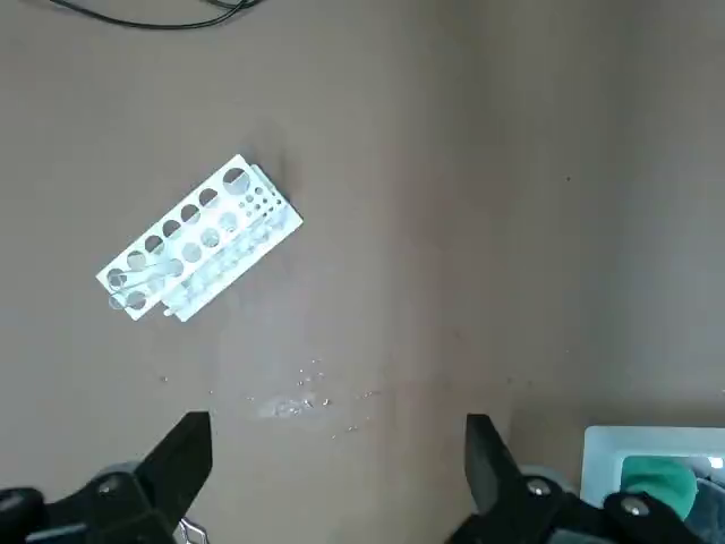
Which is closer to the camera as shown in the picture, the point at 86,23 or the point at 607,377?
the point at 86,23

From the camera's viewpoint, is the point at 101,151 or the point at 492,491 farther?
the point at 101,151

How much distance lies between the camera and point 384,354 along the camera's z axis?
24.63 inches

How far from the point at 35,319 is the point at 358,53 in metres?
0.575

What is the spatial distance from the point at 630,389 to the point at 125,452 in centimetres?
74.7

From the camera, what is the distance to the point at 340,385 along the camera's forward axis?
63.1 centimetres

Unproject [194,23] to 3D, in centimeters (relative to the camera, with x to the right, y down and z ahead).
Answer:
(-22.0, -32.9, 56.2)

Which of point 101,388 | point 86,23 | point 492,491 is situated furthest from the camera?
point 101,388

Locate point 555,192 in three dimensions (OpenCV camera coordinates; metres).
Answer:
(0.261, -0.118, 0.598)

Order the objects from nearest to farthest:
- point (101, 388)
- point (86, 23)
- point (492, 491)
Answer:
1. point (492, 491)
2. point (86, 23)
3. point (101, 388)

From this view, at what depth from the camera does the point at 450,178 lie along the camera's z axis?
59.3cm

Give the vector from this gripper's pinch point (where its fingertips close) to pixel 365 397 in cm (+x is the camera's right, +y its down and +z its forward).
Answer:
(1.0, 12.1, 47.8)

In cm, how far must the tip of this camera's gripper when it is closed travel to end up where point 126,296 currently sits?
44.6

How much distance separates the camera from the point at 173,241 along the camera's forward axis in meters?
0.504

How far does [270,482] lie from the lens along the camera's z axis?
0.650m

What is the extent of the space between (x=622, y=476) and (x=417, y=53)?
64.4cm

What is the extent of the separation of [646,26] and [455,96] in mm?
264

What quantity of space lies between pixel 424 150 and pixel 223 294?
337 millimetres

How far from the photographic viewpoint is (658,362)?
0.633 meters

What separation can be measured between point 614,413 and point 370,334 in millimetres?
379

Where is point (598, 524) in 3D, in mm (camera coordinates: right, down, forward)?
(49, 52, 91)

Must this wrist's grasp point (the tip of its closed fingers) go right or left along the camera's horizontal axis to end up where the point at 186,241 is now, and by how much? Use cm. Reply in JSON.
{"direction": "left", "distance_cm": 19.7}

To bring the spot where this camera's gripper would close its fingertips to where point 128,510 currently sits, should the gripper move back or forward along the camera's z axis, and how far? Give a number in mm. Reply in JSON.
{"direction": "back", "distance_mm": 68}

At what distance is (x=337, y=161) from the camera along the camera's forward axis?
58.8 cm

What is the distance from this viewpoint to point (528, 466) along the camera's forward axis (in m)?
0.652

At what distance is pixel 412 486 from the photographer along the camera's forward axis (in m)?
0.654
